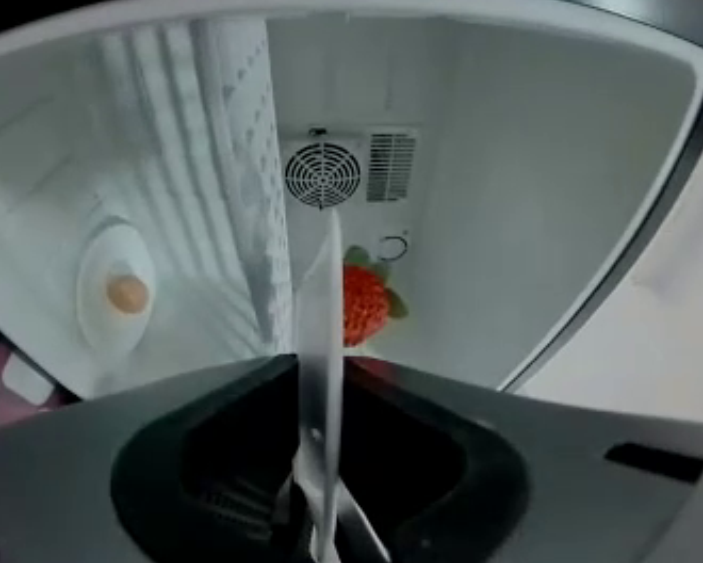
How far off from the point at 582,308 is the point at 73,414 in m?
0.24

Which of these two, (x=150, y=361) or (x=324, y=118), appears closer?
(x=324, y=118)

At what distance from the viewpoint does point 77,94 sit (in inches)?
7.91

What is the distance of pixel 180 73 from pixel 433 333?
391 millimetres

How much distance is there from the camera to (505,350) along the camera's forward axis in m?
0.26

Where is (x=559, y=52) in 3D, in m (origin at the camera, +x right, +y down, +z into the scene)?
(0.128, -0.125, 0.142)

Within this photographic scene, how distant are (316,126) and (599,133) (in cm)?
23.2

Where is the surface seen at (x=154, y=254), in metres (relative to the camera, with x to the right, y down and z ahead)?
(-0.260, -0.026, 0.380)

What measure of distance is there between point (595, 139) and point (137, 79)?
13.88 inches

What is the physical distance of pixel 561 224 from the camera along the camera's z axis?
181 mm

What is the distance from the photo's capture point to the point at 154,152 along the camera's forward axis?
0.27m

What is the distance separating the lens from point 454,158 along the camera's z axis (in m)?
0.30

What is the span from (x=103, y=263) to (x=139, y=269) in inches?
2.61

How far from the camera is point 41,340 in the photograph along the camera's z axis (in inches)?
8.62

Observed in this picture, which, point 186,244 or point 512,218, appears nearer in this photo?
point 512,218

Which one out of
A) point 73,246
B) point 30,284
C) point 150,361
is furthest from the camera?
point 150,361

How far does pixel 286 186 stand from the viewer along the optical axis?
1.057ft

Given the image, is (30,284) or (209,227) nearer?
(30,284)

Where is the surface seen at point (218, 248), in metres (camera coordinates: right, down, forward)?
(-0.170, -0.038, 0.388)

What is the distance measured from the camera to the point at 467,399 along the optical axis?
82mm

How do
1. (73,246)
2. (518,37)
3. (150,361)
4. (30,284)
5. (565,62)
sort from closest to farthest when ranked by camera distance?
(565,62) → (518,37) → (30,284) → (73,246) → (150,361)

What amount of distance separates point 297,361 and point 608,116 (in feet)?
0.60

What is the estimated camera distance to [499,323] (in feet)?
0.86
